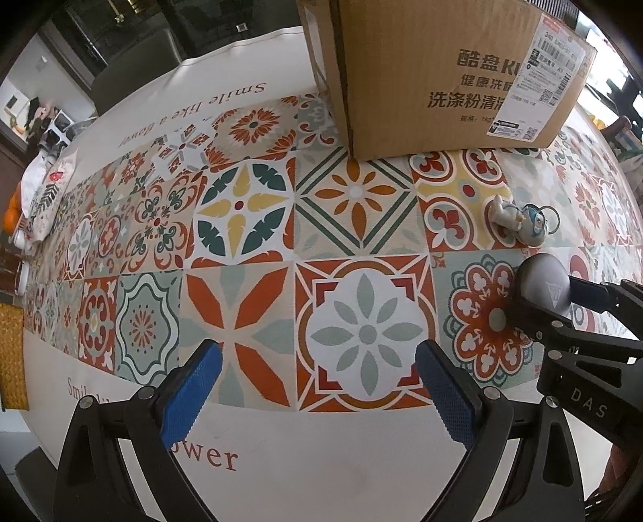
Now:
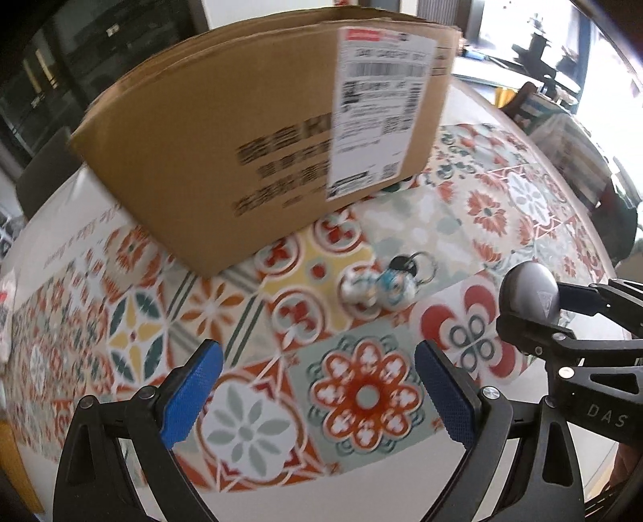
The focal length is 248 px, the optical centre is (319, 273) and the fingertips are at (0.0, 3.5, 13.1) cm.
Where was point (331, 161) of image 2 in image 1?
[505, 101]
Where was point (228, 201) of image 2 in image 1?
[430, 88]
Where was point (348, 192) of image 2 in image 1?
[500, 136]
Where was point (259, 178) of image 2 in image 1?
[459, 83]
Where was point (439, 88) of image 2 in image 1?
[578, 86]
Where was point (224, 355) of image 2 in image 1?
[364, 240]
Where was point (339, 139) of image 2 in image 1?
[516, 87]
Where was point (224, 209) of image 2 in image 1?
[425, 94]
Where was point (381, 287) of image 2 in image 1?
[528, 217]
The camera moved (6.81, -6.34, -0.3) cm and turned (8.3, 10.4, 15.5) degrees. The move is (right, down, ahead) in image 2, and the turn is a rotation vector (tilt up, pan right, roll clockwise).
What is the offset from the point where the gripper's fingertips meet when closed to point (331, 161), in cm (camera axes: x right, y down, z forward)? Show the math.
Match in image 1: (505, 101)
Lens distortion: too large to triangulate
Estimated depth ~ 14.8 cm
Right of the camera ~ 0.8 cm
Down from the camera ~ -7.2 cm
Offset = (right, down, depth) - fingertips = (0.8, -7.2, 14.8) - (0.0, 3.5, 13.1) = (0.8, -10.7, 1.7) cm
Between the fingers? no
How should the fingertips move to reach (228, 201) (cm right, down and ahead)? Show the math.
Match in image 1: (430, 88)
Lens distortion: too large to triangulate
Estimated depth ~ 13.2 cm
Right of the camera ~ -5.3 cm
Down from the camera ~ -4.2 cm
Offset = (right, down, depth) - fingertips = (-5.3, -4.2, 13.2) - (0.0, 3.5, 13.1) = (-5.3, -7.7, 0.1) cm
Between the fingers? no
